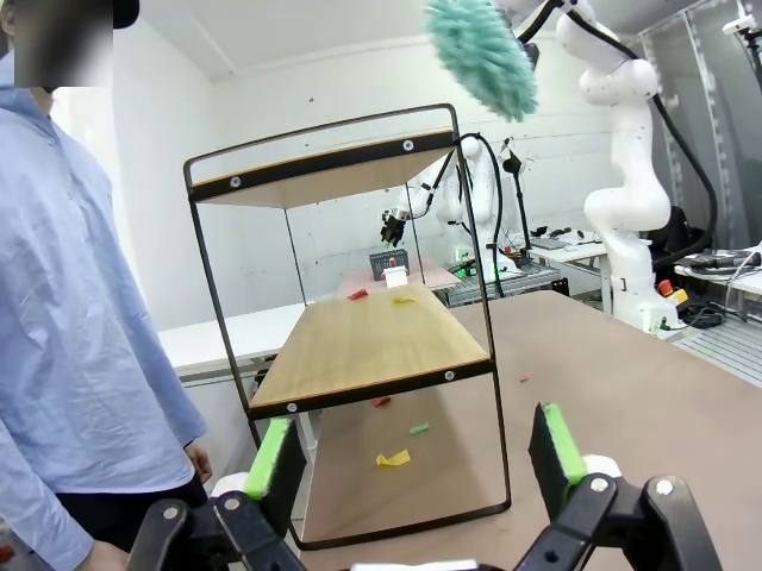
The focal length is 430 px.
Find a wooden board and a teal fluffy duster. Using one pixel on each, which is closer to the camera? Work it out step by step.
Wooden board: pixel (348, 345), depth ≈ 43.8 cm
Teal fluffy duster: pixel (480, 50), depth ≈ 32.3 cm
Comparison: 32.3 < 43.8
Closer to the camera: teal fluffy duster
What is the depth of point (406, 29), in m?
3.291
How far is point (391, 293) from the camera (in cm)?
66.6
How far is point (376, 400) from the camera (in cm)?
66.8
